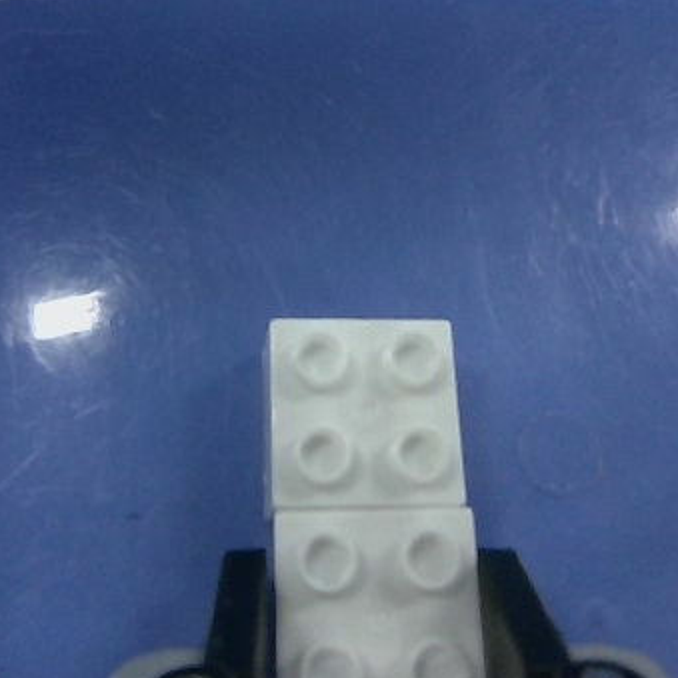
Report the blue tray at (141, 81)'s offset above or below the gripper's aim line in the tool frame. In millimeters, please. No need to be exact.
up: 94 millimetres
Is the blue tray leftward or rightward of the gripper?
left
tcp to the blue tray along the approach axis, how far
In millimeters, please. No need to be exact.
49 millimetres
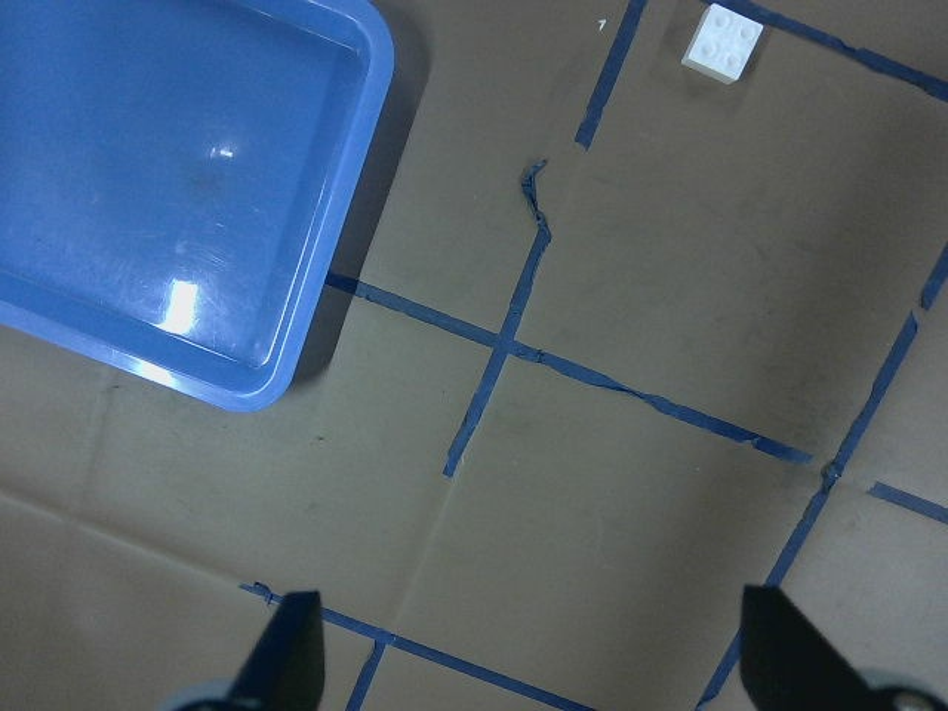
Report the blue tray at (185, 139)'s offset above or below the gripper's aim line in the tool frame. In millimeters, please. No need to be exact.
up: 163 millimetres
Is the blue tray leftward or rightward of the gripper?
left
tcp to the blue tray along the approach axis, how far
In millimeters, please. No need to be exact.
297 millimetres
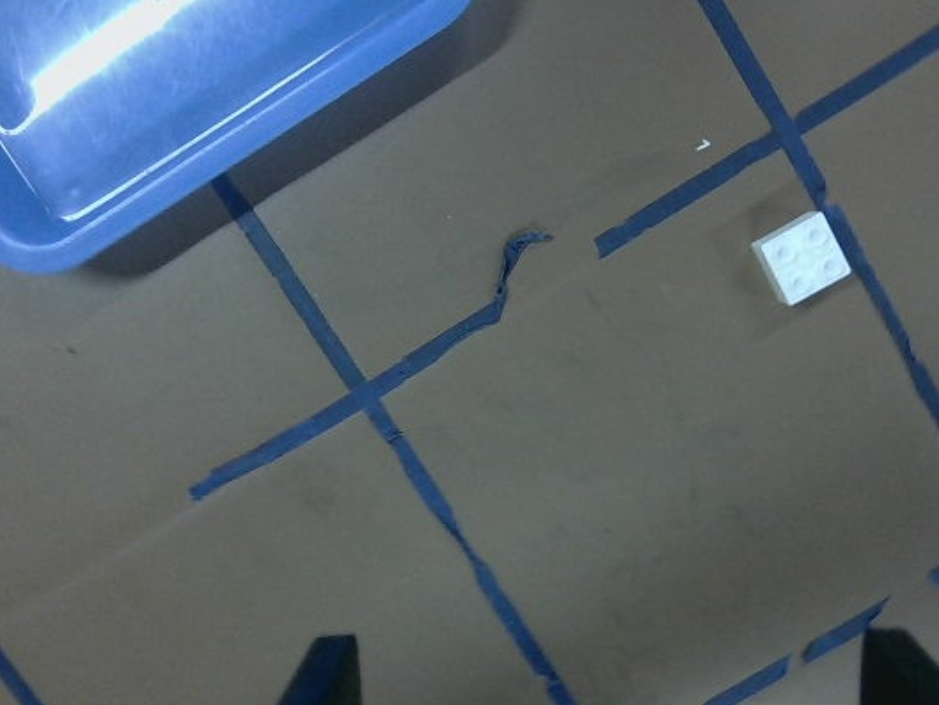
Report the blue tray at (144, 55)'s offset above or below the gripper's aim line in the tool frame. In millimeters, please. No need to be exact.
up: 170 millimetres
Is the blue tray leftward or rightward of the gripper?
left
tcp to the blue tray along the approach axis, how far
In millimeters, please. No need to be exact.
240 millimetres
